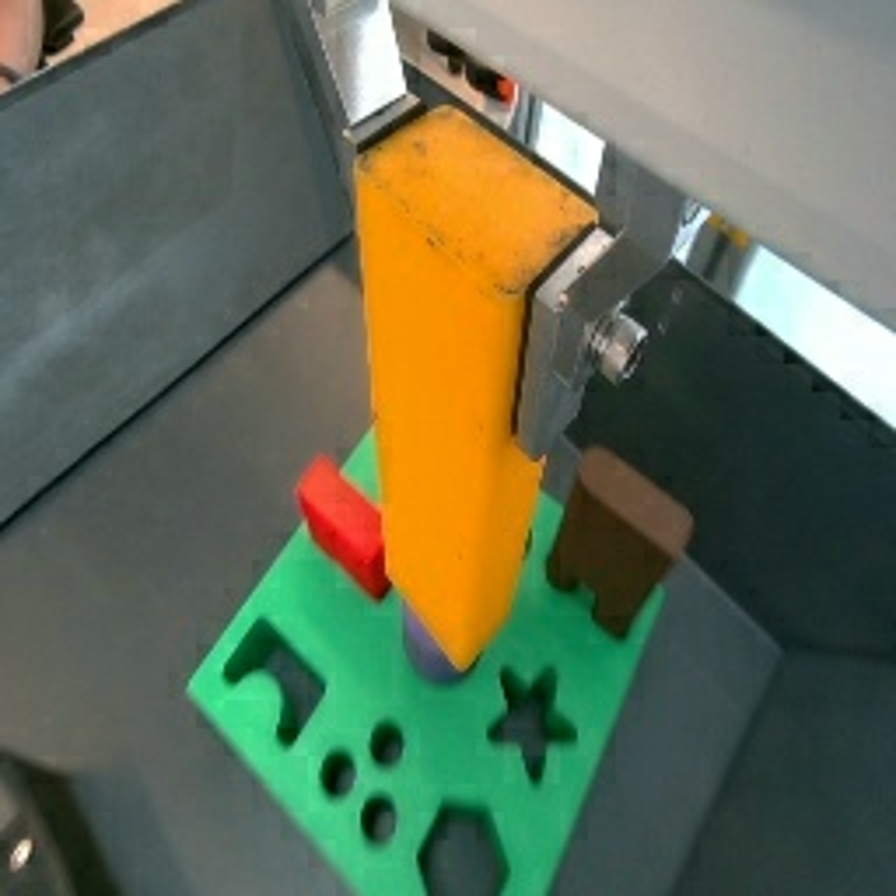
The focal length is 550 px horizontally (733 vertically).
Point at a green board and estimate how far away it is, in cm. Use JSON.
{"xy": [334, 764], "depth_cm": 34.4}
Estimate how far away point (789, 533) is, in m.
0.382
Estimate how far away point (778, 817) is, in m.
0.337
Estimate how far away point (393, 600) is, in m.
0.373
